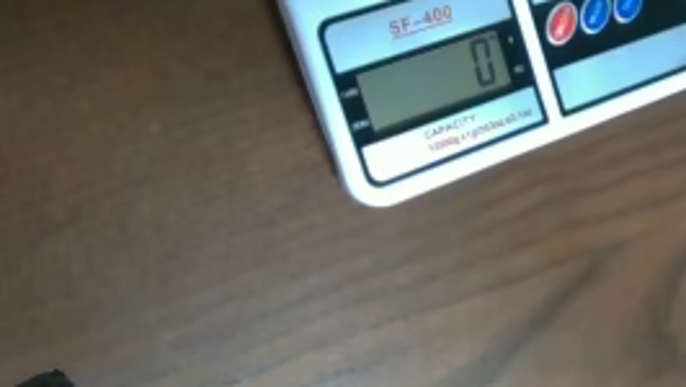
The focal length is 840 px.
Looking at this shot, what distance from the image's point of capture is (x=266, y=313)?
0.912 ft

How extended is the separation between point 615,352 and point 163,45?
19.0cm

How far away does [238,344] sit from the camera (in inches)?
10.87

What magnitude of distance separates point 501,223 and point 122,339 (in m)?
0.128

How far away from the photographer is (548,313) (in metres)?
0.298

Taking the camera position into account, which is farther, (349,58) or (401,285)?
(401,285)

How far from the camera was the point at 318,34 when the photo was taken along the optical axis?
263 mm

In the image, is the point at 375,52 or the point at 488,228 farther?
the point at 488,228

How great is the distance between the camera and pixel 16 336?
26.4cm

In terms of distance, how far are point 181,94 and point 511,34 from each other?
0.358ft

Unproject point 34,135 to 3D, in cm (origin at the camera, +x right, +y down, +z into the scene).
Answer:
(-8.9, -1.8, 26.7)

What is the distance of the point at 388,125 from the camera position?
0.887 ft

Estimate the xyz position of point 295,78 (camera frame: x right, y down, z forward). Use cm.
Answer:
(-1.5, -3.8, 28.3)

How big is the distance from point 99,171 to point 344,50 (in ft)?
0.269

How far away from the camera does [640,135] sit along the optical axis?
0.309 meters

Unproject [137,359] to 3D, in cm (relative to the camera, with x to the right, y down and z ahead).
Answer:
(-5.9, 4.9, 27.0)

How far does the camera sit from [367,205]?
10.68 inches

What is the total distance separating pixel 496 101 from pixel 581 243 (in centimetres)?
6.6

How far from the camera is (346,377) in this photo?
28.2 centimetres

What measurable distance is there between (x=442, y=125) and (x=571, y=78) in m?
0.051
